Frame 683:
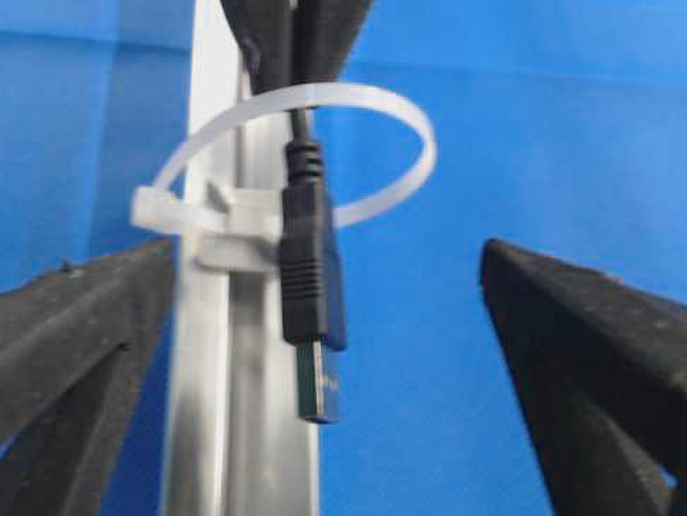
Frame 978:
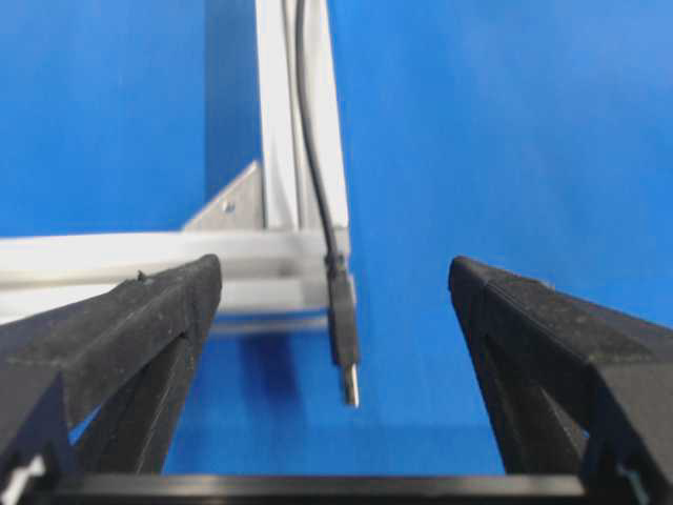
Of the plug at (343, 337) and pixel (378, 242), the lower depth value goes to the plug at (343, 337).
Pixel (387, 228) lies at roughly twenty-seven centimetres from the camera.
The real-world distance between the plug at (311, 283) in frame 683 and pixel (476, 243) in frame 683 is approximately ten centimetres.
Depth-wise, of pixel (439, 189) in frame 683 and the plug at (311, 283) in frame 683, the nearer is the plug at (311, 283) in frame 683.
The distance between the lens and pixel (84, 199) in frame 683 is twenty-two centimetres.
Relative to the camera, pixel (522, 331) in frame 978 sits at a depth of ten centimetres.
